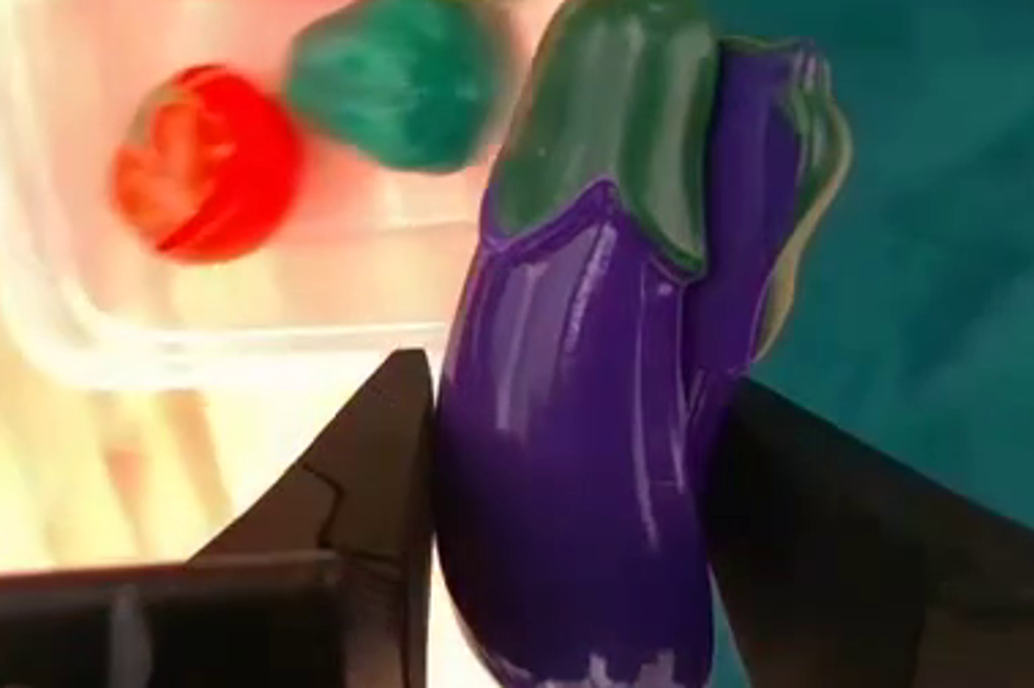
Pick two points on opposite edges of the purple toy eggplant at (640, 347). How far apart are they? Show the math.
Physical size ≈ 2.7 cm
Edges: (463, 300), (739, 374)
Apparent size = √((739 - 463)² + (374 - 300)²) = 286 px
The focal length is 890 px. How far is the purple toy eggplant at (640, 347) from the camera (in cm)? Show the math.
Distance = focal length × physical size / apparent size = 890 × 2.7 / 286 = 8.4 cm
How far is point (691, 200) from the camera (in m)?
0.080
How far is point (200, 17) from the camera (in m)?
0.274
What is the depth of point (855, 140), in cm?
21.8
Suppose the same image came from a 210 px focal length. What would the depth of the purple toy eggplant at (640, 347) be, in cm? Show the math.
Distance = focal length × physical size / apparent size = 210 × 2.7 / 286 = 2.0 cm
